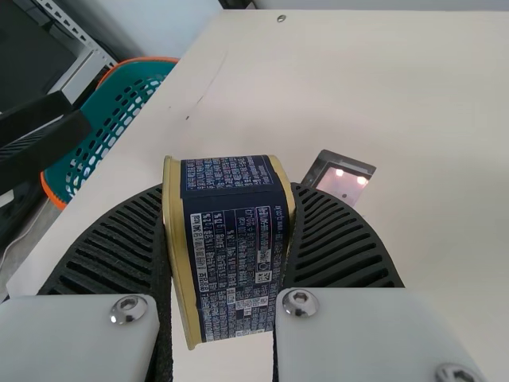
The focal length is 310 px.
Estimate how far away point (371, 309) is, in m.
0.061
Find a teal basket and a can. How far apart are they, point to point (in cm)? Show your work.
Teal basket: pixel (117, 101), depth ≈ 79.1 cm
Can: pixel (228, 206), depth ≈ 10.3 cm
Gap across the image ≈ 41.4 cm
Depth gap = 79.1 - 10.3 = 68.8 cm
Distance = sqrt(gap across the image^2 + depth gap^2) = sqrt(41.4^2 + 68.8^2) = 80.3 cm
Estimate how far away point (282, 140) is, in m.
0.365
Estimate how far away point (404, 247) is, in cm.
25.2
